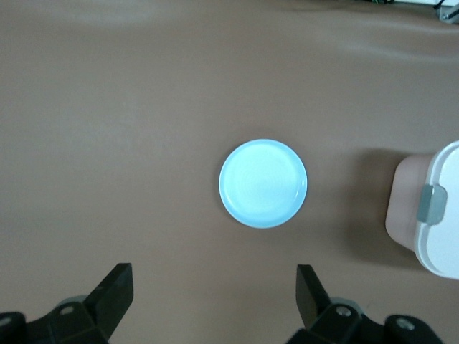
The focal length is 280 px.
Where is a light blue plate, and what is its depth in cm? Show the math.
Pixel: (263, 177)
Opposite edges: (231, 215), (294, 152)
Size in pixels = sqrt((294 - 231)^2 + (215 - 152)^2) = 89 px
True size: about 18.8 cm
Distance from the camera = focal length * true size / size in pixels = 280 * 18.8 / 89 = 59.1 cm
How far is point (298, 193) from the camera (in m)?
0.595
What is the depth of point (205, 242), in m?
0.602
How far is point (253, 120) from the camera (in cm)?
59.5
